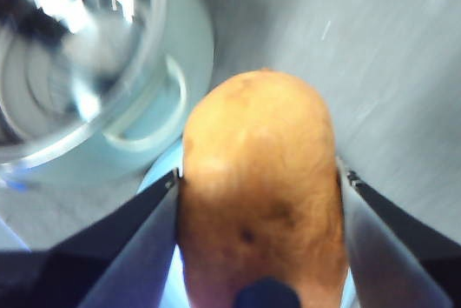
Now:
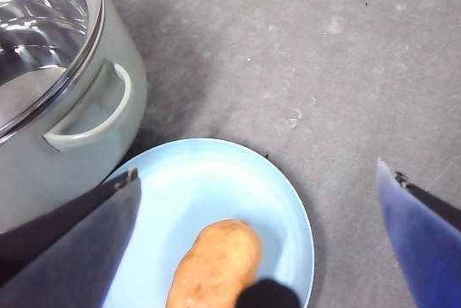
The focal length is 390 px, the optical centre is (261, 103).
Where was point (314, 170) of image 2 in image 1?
[375, 175]
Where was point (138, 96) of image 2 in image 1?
[200, 79]
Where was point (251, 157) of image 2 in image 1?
hidden
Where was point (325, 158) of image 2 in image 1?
[390, 164]
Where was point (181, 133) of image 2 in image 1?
hidden
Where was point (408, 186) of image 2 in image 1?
on the gripper
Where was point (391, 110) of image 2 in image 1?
out of view
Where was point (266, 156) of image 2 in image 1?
hidden
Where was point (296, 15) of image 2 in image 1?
out of view
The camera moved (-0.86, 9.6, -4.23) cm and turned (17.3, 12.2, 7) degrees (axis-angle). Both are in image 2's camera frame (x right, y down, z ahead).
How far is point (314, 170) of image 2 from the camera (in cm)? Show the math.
In image 1: (375, 175)
Lens distortion: small
Corrected for the turn = (375, 175) rotated by (-17.3, -12.2, -7) degrees = (311, 291)
Parallax in y = 291 - 170 = 121 px
Pixels from centre = 291 - 103 = 188 px
Depth = (focal length * move down - pixels from centre * move ahead) / parallax = (390 * 9.6 - 188 * (-4.23)) / 121 = (3744 - (-795.24)) / 121 = 4539.24 / 121 = 37.5 cm
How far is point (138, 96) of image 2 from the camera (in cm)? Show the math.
In image 1: (200, 79)
Lens distortion: small
Corrected for the turn = (200, 79) rotated by (-17.3, -12.2, -7) degrees = (112, 215)
Parallax in y = 215 - 96 = 119 px
Pixels from centre = 215 - 103 = 112 px
Depth = (focal length * move down - pixels from centre * move ahead) / parallax = (390 * 9.6 - 112 * (-4.23)) / 119 = (3744 - (-473.76)) / 119 = 4217.76 / 119 = 35.4 cm
